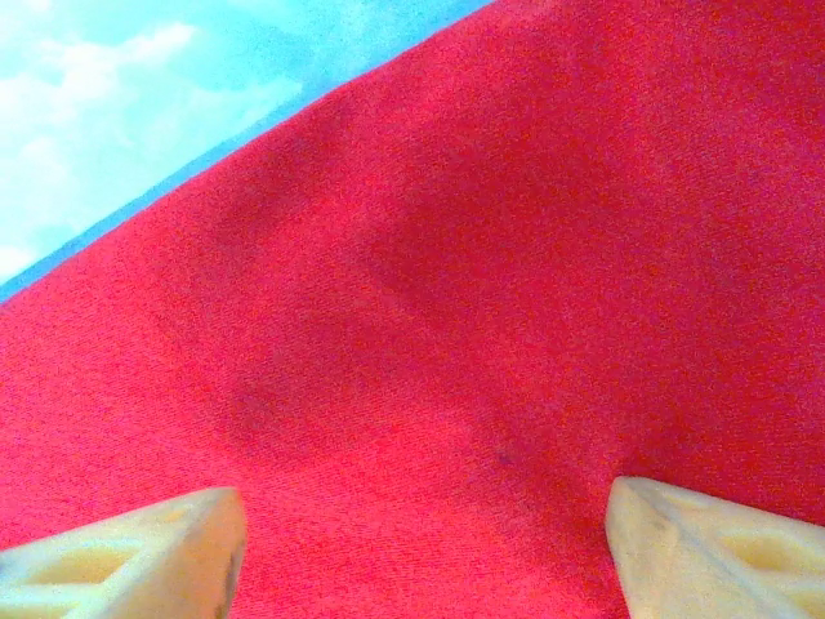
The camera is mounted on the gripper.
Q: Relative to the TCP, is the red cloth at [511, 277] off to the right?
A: Yes.
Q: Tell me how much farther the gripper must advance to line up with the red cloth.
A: About 0.016 m.
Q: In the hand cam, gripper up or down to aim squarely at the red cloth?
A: Up.
